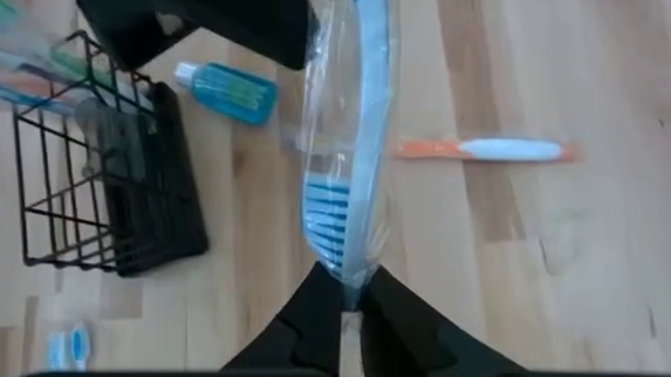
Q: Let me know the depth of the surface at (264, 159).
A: 0.351 metres
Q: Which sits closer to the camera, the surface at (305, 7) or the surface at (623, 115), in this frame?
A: the surface at (305, 7)
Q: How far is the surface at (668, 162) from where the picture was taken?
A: 0.272 metres
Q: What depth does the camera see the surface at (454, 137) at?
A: 0.310 metres
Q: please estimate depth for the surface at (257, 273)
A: 0.330 metres
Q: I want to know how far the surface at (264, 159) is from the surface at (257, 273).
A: 0.089 metres
